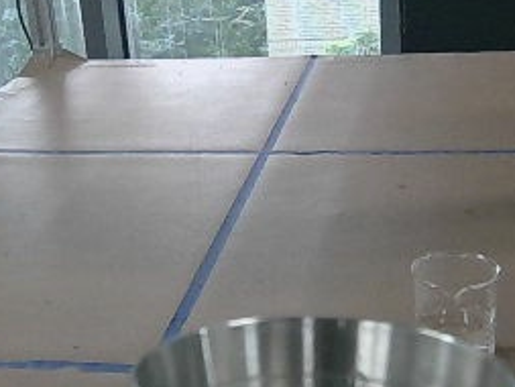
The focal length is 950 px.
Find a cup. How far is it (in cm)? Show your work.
Pixel: (469, 312)
Opposite edges: (413, 297), (494, 304)
Apparent size = √((494 − 413)² + (304 − 297)²) = 81 px
Real size ≈ 4.6 cm
Distance from the camera = focal length × real size / apparent size = 950 × 4.6 / 81 = 54.0 cm
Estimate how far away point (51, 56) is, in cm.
131.4
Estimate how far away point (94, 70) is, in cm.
131.1
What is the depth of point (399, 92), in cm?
110.8
